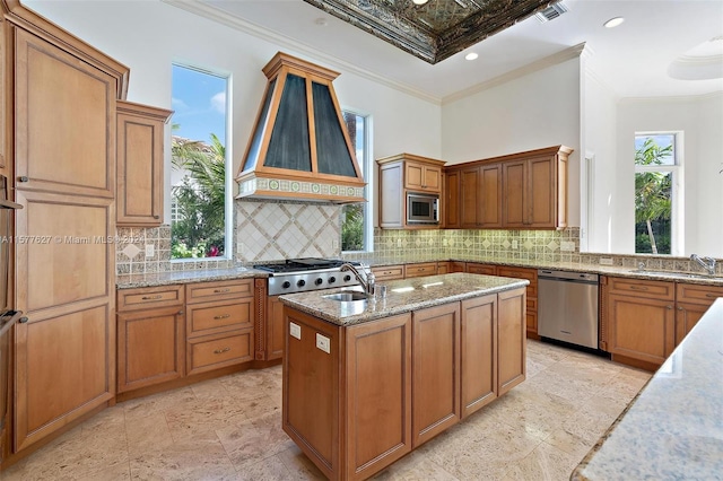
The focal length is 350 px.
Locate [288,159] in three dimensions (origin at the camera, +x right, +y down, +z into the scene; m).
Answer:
(-0.75, -0.84, 3.60)

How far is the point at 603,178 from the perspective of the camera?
17.4 feet

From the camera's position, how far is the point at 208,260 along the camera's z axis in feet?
12.0

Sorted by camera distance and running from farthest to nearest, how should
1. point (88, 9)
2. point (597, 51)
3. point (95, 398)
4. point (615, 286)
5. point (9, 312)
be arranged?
point (597, 51), point (615, 286), point (88, 9), point (95, 398), point (9, 312)

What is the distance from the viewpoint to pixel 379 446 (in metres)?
1.81

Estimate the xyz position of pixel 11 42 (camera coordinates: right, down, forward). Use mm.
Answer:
(-1943, -1102, 1929)

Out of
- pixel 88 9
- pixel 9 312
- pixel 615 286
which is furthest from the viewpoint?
pixel 615 286

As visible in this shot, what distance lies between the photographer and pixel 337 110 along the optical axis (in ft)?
13.3

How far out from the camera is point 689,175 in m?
5.65

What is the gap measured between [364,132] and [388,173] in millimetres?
728

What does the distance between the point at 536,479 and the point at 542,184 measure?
3507mm

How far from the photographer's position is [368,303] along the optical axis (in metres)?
1.97

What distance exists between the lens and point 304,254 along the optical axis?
14.2 ft

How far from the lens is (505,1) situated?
11.4 ft

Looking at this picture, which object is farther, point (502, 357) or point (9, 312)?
point (502, 357)

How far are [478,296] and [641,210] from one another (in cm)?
539

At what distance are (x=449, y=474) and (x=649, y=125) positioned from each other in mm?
6566

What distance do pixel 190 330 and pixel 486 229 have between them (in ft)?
13.6

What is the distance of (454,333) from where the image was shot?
218 cm

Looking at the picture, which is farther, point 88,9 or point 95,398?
point 88,9

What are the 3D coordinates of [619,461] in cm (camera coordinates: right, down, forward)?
(47, 40, 63)

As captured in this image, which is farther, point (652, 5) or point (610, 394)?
point (652, 5)

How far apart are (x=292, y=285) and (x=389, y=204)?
7.28 ft
